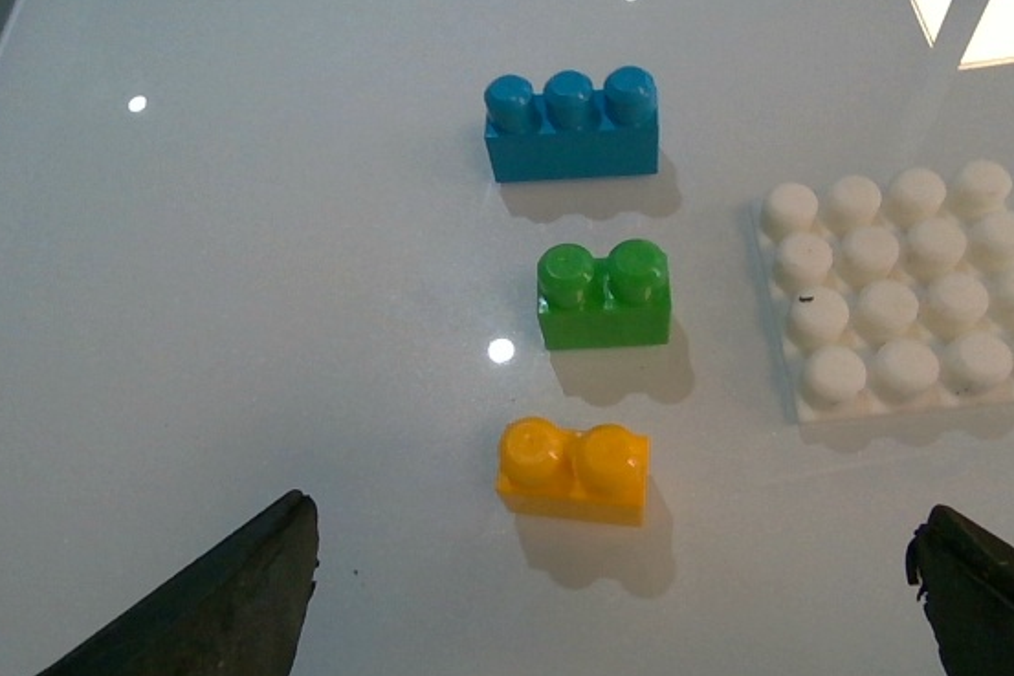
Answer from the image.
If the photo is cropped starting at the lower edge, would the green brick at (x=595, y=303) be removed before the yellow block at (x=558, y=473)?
no
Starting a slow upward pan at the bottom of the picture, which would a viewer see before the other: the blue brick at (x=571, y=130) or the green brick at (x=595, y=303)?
the green brick
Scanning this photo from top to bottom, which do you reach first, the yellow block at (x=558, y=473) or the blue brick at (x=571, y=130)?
the blue brick
